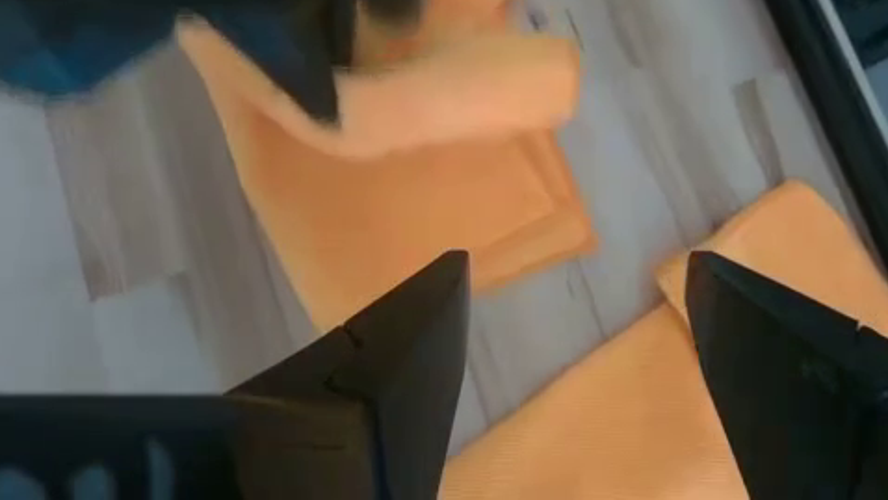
gap between jaw tips and the orange towel at (x=435, y=175)? 21.8 centimeters.
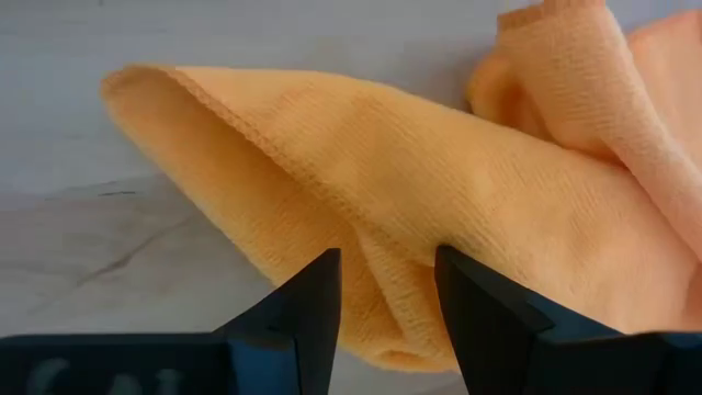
gap between jaw tips and the orange towel at (x=318, y=159)? 3.8 centimeters.
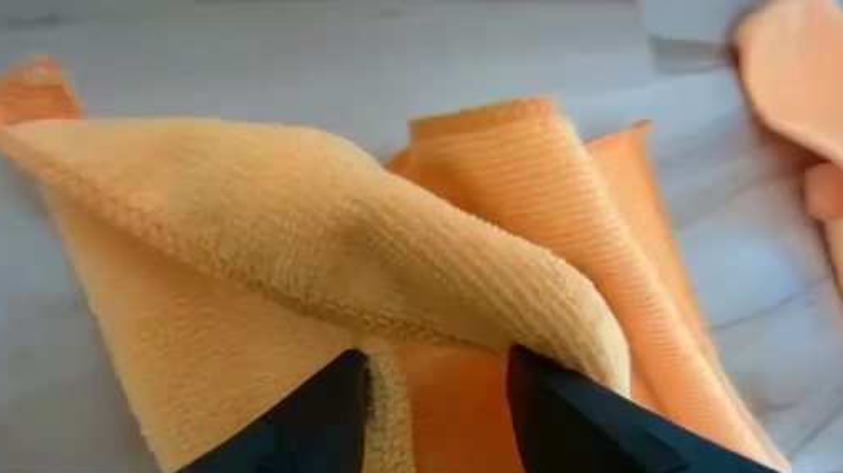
gap between jaw tips and the orange towel at (x=832, y=98)? 32.3 centimeters.
